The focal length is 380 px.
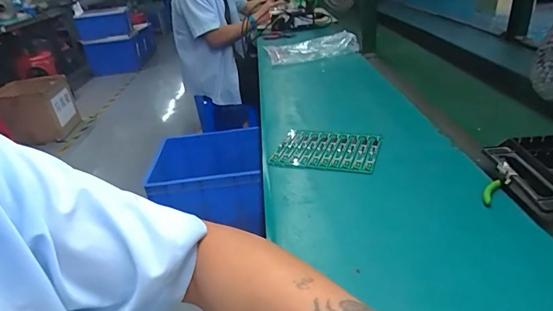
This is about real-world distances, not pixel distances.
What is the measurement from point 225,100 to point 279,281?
5.218ft

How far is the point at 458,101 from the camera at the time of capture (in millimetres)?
760

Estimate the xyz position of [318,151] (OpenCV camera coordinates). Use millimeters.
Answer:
(67, -6, 609)

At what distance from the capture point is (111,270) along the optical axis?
0.925 feet

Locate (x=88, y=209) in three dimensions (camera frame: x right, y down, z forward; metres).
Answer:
(-0.137, 0.039, 0.278)

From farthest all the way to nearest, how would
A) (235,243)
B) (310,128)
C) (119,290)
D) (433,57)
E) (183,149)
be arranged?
1. (183,149)
2. (433,57)
3. (310,128)
4. (235,243)
5. (119,290)

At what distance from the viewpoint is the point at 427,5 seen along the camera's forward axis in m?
1.590

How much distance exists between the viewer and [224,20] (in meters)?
1.671

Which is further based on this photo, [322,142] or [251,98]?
[251,98]

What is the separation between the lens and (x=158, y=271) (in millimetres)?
290

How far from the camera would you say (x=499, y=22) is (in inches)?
49.49

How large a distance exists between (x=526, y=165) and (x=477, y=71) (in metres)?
0.535

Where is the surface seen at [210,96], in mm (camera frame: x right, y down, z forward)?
(-315, -283, 1822)

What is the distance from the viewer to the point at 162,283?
29.4 cm

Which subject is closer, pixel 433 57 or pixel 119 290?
pixel 119 290

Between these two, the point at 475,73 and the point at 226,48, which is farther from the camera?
the point at 226,48

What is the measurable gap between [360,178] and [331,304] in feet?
1.116

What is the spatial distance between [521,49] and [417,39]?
0.957 ft

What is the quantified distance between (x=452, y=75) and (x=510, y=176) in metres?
0.535

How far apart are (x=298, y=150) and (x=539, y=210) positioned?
336 millimetres

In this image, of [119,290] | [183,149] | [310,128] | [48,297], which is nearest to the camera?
[48,297]

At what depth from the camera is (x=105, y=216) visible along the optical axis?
0.919 ft

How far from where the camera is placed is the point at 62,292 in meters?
0.265
